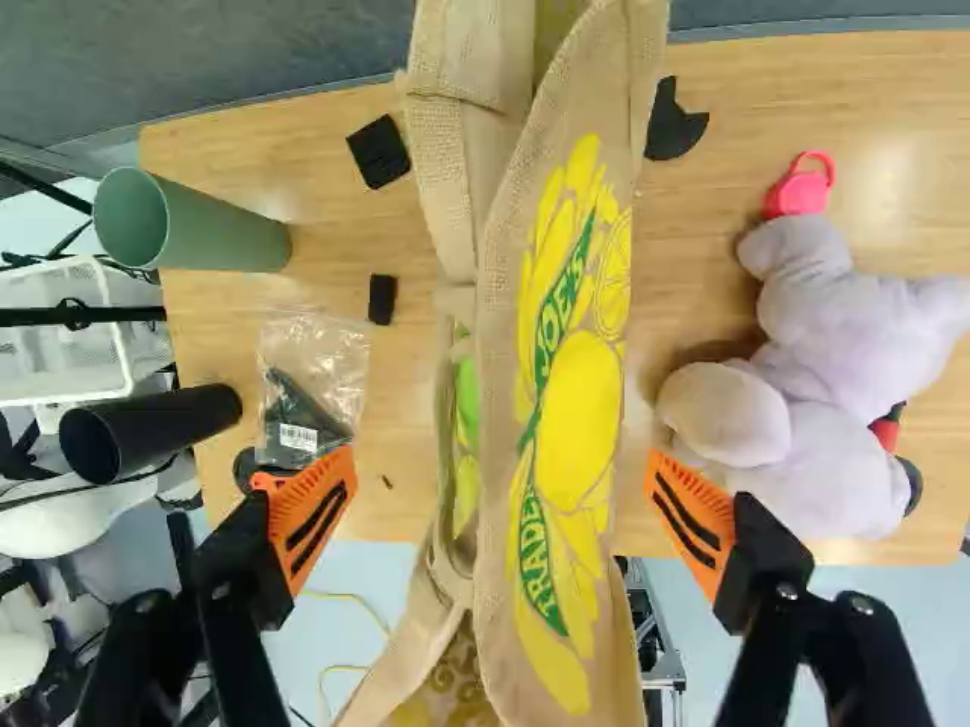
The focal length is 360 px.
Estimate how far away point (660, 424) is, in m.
0.437
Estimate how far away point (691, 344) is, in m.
0.413
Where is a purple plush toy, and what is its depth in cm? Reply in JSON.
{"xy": [849, 356], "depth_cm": 28.4}
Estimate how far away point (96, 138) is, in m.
0.523
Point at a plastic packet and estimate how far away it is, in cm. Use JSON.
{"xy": [316, 388], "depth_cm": 48.8}
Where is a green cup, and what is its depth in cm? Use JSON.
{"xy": [188, 223], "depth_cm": 31.7}
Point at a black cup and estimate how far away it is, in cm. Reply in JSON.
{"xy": [149, 430], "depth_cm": 38.5}
